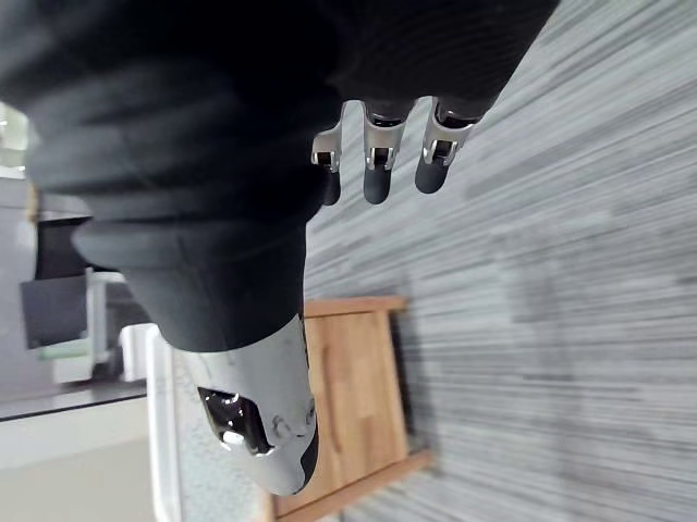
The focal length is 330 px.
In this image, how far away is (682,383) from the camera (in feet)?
1.624

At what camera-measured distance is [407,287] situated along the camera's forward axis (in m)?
0.977

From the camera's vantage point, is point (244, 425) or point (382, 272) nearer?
point (244, 425)

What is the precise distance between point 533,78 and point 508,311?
48.3 centimetres

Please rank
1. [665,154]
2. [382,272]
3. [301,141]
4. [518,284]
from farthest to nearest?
[382,272], [518,284], [665,154], [301,141]

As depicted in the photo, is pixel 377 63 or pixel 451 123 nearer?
pixel 377 63

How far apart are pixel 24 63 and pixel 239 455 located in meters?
0.081

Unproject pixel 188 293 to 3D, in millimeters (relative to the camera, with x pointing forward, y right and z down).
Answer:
(61, -28, 4)

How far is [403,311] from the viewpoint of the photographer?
0.995m

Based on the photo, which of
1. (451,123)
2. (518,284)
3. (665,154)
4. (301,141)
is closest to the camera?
(301,141)

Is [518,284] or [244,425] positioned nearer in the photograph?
[244,425]

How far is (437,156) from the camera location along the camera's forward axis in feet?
0.483

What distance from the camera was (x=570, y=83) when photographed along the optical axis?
609mm

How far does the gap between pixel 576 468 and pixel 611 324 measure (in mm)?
289

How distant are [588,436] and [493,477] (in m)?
0.258

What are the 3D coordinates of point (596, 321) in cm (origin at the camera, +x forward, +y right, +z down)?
(59.0, 46.2, 8.7)

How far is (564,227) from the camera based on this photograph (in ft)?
2.048

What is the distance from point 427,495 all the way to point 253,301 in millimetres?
1105

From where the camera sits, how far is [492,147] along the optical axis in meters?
0.739

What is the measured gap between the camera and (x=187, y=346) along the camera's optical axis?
6.8 cm

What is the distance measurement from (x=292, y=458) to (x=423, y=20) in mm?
98

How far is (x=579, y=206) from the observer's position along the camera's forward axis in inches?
23.76

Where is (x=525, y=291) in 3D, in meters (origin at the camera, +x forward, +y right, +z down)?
(0.692, 0.391, 0.040)
